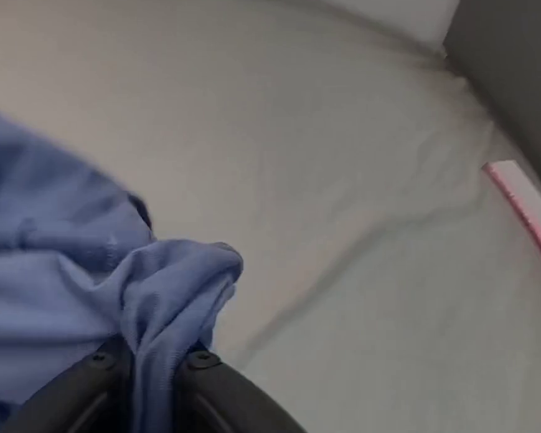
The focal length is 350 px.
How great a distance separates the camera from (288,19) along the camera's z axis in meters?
0.74

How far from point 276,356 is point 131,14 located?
59.4 cm

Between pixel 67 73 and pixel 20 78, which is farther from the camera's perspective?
pixel 67 73

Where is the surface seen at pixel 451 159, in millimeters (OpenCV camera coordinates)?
(304, -84, 547)

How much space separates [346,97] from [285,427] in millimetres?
545

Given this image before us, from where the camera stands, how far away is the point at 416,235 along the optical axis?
38.6cm

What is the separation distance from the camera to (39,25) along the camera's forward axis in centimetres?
42.6

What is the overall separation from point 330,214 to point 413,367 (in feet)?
0.54

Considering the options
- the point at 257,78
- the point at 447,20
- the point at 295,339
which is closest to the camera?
the point at 295,339

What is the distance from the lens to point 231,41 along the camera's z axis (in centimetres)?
55.8

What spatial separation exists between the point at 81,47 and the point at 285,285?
0.42 meters

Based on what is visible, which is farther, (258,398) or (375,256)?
(375,256)

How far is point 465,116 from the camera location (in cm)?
73.6

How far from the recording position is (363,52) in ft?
2.46

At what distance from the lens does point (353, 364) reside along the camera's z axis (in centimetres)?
26.2

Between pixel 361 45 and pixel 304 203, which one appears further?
pixel 361 45

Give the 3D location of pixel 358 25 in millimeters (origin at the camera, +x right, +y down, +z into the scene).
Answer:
(285, -529, 922)

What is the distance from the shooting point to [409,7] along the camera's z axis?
1.03 metres

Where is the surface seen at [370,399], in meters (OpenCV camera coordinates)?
(0.084, 0.136, 0.247)

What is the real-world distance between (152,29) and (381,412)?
23.31 inches

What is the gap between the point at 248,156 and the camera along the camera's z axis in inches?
14.58

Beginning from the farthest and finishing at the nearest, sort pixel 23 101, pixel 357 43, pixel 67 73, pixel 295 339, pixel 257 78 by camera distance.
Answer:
pixel 357 43 > pixel 257 78 > pixel 67 73 > pixel 23 101 > pixel 295 339

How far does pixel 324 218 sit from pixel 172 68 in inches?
11.28
